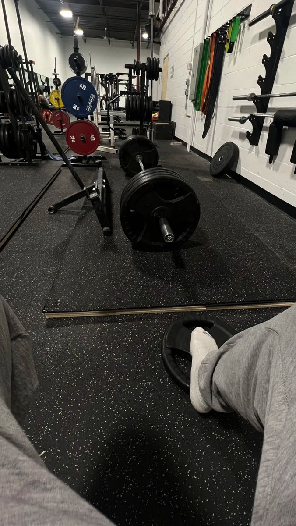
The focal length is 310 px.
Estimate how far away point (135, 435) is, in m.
1.136
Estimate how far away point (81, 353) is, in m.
1.391
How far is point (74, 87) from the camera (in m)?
3.637
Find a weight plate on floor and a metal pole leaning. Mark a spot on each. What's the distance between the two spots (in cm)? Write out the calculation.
Weight plate on floor: pixel (156, 206), depth ~ 178.2 cm
Metal pole leaning: pixel (45, 126), depth ~ 198.3 cm
Offset across the image ~ 90.3 cm
Depth offset = 198.3 - 178.2 = 20.1 cm
Straight-line distance = sqrt(offset across the image**2 + depth offset**2) = sqrt(90.3**2 + 20.1**2) = 92.5 cm
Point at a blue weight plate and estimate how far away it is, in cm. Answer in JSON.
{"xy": [79, 97], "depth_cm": 369.4}
